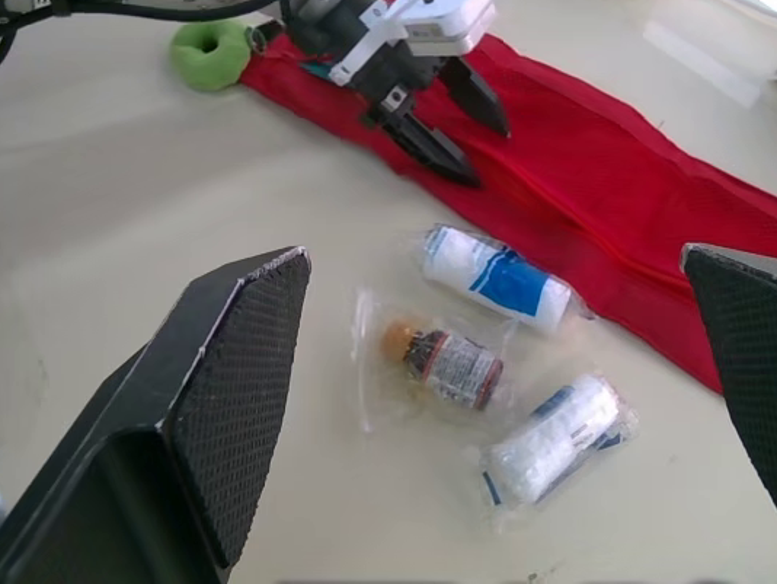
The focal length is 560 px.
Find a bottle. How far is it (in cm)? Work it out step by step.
Location: (451, 364)
Opposite edges: (385, 333), (493, 387)
Apparent size = sqrt((493 - 385)**2 + (387 - 333)**2) = 121 px
Actual size ~ 6.2 cm
Depth = focal length * actual size / apparent size = 560 * 6.2 / 121 = 28.7 cm
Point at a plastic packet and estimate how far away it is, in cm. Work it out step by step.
Location: (473, 264)
Opposite edges: (423, 242), (577, 314)
Apparent size = sqrt((577 - 423)**2 + (314 - 242)**2) = 170 px
Actual size ~ 9.9 cm
Depth = focal length * actual size / apparent size = 560 * 9.9 / 170 = 32.6 cm
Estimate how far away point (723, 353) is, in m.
0.089
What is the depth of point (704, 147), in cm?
45.9
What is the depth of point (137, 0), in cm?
29.0
